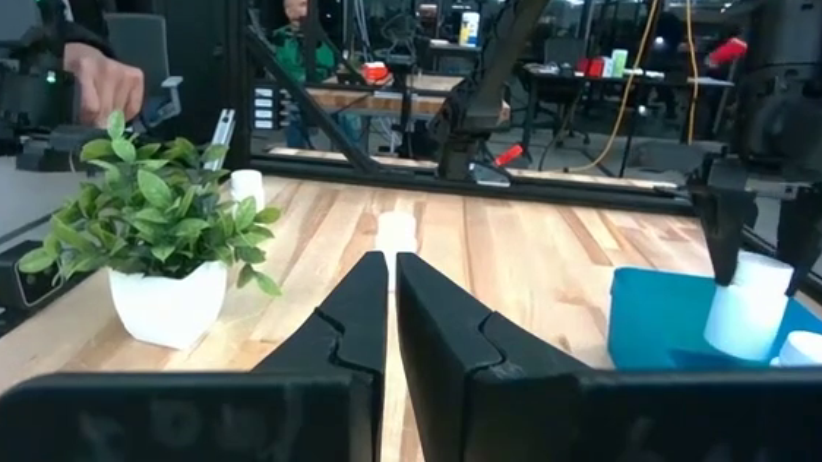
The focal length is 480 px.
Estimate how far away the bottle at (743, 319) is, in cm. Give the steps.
Physical size: about 7.5 cm
Edges: (732, 354), (765, 257)
Size in pixels = sqrt((765 - 732)^2 + (354 - 257)^2) = 102 px
Distance from the camera = focal length * physical size / size in pixels = 480 * 7.5 / 102 = 35.3 cm
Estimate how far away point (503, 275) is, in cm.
50.9
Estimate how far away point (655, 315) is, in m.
0.391
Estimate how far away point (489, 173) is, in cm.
77.4
